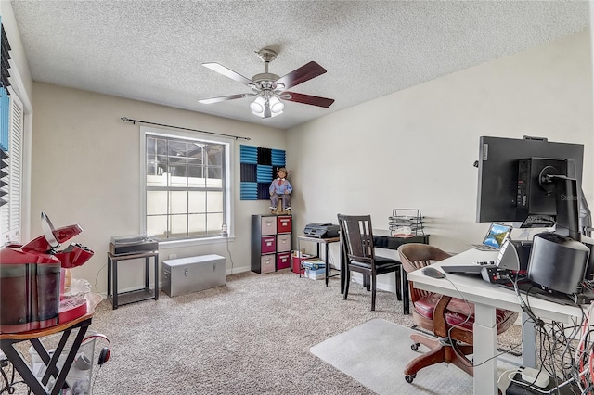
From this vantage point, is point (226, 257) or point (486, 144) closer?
point (486, 144)

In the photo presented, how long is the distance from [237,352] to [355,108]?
11.3 ft

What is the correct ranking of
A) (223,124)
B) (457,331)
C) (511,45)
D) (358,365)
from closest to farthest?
(457,331)
(358,365)
(511,45)
(223,124)

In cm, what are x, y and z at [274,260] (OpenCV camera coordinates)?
(-38, 106, 472)

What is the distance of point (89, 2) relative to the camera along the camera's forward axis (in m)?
1.92

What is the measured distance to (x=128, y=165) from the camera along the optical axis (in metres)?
3.72

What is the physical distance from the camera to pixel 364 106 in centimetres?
398

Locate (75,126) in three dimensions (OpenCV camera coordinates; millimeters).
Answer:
(-2663, -854, 3357)

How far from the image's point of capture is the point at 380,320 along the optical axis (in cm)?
275

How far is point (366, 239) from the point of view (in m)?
3.13

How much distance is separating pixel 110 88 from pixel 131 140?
668 mm

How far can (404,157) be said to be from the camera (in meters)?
3.54

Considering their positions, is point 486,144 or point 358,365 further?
point 358,365

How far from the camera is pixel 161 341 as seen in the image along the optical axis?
7.84 feet

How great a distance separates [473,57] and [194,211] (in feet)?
13.4

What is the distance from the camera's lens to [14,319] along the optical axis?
1063 mm

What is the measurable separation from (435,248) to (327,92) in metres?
2.31

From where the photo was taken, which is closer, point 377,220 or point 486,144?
point 486,144

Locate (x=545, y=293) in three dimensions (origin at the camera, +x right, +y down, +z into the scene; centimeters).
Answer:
(94, 36, 106)

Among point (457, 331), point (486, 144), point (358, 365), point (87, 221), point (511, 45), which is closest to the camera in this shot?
point (486, 144)

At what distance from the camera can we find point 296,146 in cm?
516

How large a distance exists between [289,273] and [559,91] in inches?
154

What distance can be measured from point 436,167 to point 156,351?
10.9 feet
